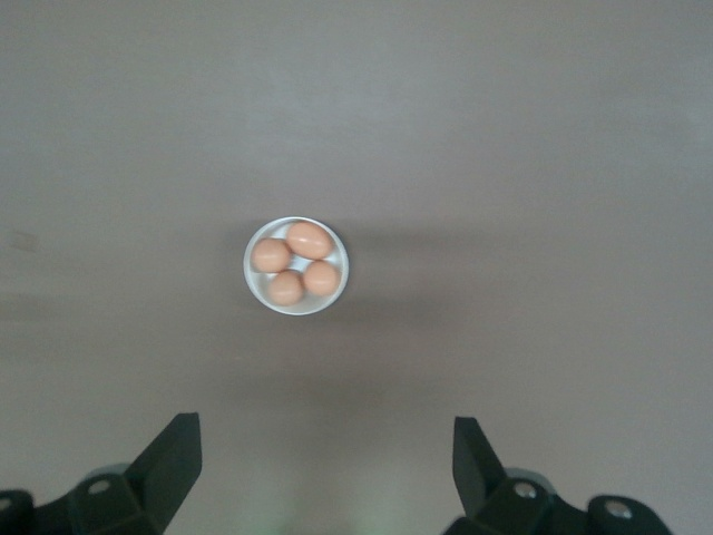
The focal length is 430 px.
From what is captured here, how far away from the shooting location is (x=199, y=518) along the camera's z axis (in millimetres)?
645

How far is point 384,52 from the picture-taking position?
49.7 centimetres

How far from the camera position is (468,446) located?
126 millimetres

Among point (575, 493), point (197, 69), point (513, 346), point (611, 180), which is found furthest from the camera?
point (575, 493)

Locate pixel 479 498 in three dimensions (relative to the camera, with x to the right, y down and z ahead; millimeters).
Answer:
(33, 62, 116)

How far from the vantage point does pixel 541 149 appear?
0.530 m

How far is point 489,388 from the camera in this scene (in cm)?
60.9

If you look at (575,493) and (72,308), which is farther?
(575,493)

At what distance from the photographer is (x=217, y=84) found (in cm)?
49.8

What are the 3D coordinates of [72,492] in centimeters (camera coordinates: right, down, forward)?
(-7.1, 5.5, 10.6)

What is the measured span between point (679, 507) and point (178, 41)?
3.166ft

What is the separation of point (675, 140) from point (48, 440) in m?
0.929

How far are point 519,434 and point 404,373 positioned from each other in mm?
200

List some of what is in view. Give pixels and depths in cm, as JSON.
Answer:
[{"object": "bowl", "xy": [255, 282], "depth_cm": 51.8}]

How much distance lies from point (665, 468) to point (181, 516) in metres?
0.739

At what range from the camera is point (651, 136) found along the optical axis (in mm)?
531

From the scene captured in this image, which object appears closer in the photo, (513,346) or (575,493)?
(513,346)

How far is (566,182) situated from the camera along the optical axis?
0.541 metres
